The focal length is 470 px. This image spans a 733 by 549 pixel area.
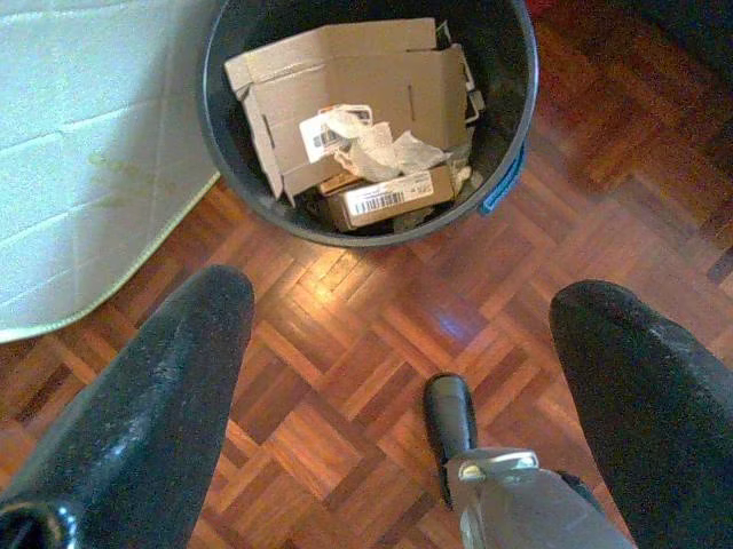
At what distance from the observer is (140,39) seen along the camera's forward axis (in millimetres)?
419

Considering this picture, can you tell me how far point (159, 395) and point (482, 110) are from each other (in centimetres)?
49.2

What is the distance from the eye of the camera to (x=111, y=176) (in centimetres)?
51.3

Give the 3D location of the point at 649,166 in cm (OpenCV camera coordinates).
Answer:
(40.6, -15.5, 65.7)

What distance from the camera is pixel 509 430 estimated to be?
66.7 centimetres

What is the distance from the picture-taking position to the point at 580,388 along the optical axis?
0.092m

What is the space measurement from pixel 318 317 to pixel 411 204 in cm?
25.3

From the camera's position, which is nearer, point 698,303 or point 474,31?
point 474,31

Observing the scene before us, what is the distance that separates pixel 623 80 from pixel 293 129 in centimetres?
48.8

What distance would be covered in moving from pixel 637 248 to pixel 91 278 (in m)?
0.757

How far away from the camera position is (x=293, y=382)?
0.696m

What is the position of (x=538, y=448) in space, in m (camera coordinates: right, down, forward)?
(0.248, 0.252, 0.663)

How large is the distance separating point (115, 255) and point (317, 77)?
0.362 meters

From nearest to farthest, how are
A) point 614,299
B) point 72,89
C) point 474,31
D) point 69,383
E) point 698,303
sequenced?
point 614,299 → point 72,89 → point 474,31 → point 698,303 → point 69,383

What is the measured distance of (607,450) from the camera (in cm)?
8.3

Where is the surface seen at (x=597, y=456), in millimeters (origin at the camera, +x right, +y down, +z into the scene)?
(43, 34, 86)

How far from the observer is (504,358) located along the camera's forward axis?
670mm

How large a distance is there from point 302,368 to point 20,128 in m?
0.450

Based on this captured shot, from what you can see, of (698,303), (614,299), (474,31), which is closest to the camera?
(614,299)

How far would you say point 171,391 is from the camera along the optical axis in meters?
0.062

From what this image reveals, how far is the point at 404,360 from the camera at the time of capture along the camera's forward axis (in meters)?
0.682

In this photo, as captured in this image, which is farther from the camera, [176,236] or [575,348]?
[176,236]
